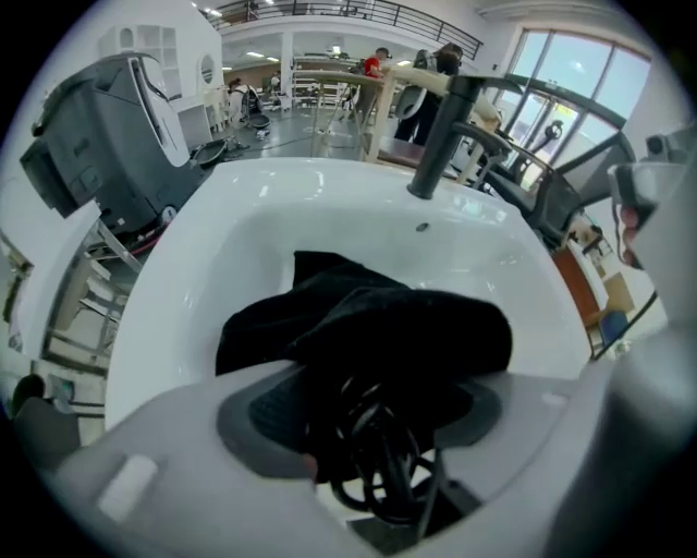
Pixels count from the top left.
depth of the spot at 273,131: 66.4 in
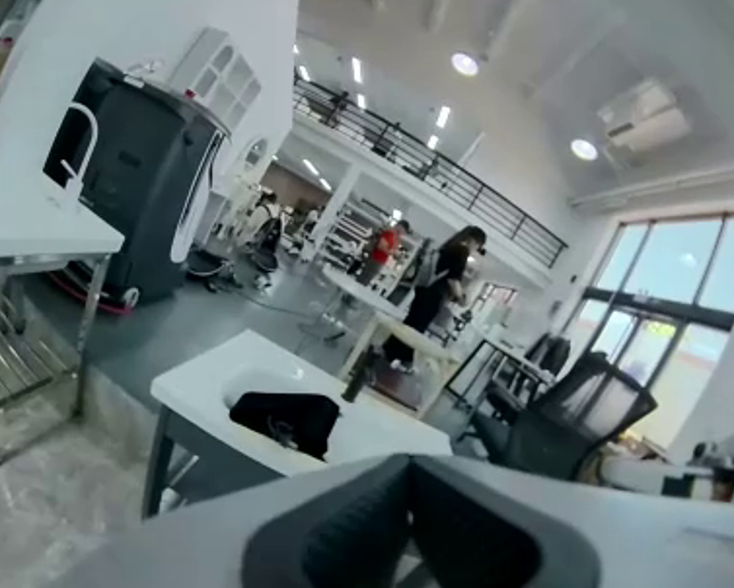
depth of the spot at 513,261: 232.6 in
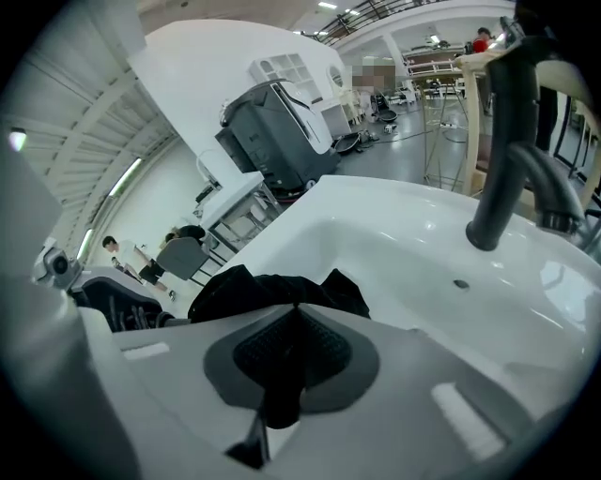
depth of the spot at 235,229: 64.6 in
